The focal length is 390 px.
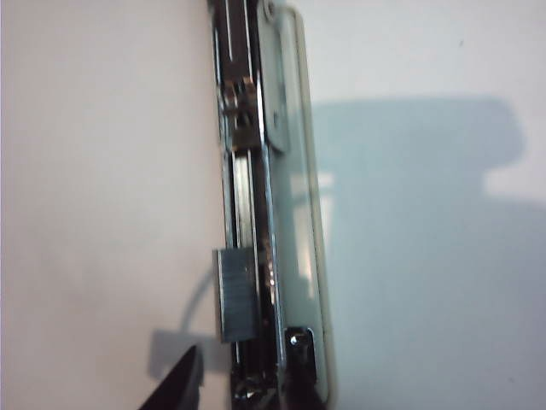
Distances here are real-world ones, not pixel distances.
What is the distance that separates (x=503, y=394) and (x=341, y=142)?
10.7 cm

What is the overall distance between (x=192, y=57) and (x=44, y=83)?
80 mm

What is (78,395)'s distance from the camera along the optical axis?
180mm

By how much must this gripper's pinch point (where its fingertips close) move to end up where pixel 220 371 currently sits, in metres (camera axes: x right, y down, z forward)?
(-0.015, 0.033, 0.067)

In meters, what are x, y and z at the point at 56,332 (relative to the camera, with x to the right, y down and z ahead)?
(-0.105, 0.061, 0.184)

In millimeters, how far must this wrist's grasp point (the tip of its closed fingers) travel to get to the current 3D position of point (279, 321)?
37

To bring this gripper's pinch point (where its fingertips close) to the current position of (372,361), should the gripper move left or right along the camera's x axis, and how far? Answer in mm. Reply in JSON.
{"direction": "right", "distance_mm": 45}

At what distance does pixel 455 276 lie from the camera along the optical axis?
141 millimetres

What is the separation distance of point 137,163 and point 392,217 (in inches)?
4.46

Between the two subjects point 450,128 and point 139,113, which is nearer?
point 450,128

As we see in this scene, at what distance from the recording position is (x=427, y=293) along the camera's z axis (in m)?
0.143

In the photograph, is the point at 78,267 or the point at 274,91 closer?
the point at 274,91

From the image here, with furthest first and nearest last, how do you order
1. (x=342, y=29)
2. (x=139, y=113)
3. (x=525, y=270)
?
(x=139, y=113) > (x=342, y=29) > (x=525, y=270)

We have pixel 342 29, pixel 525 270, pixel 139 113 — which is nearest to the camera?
pixel 525 270

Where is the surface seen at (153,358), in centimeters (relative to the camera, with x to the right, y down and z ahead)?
(-5.4, 6.8, 17.1)

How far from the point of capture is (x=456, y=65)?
144 mm

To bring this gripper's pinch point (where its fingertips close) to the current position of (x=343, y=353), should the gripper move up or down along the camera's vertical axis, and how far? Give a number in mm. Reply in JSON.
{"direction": "down", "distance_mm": 20}

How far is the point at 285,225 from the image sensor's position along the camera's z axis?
15.8 centimetres

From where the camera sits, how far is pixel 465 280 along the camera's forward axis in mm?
140

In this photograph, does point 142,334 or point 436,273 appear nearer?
point 436,273

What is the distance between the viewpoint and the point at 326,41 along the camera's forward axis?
157mm

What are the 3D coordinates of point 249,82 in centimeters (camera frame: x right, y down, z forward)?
(-1.0, -4.1, 13.2)

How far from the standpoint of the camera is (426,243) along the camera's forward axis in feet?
0.471

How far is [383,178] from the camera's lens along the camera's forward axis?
0.149m

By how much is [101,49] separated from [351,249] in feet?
0.485

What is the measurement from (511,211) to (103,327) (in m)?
0.175
